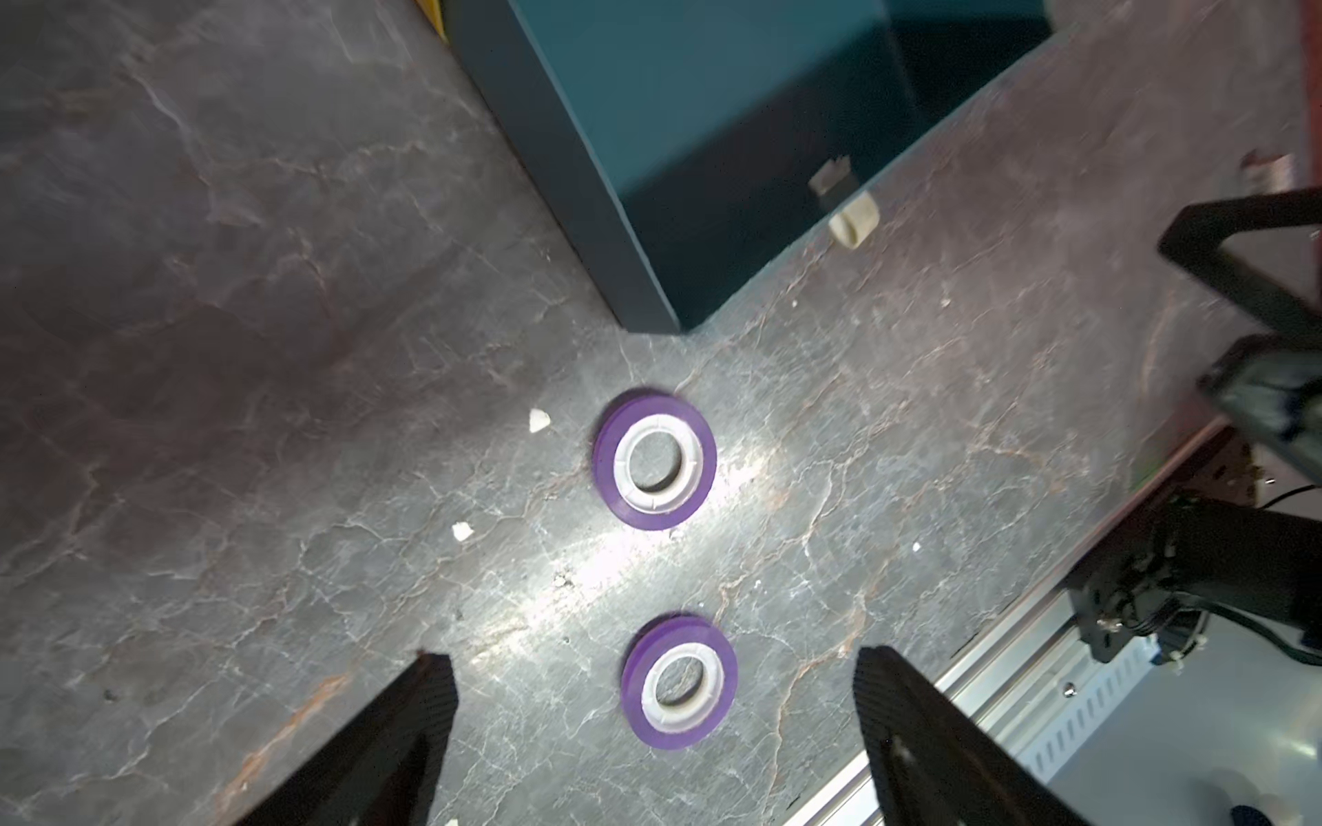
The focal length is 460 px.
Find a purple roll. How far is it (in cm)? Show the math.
Location: (668, 727)
Edge pixels: (628, 721), (729, 643)
Apparent size = sqrt((729 - 628)^2 + (721 - 643)^2) = 128 px
Actual size: about 5.4 cm
Depth = focal length * actual size / apparent size = 460 * 5.4 / 128 = 19.4 cm
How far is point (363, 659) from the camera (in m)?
0.17
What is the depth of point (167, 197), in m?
0.14
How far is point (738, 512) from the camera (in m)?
0.22
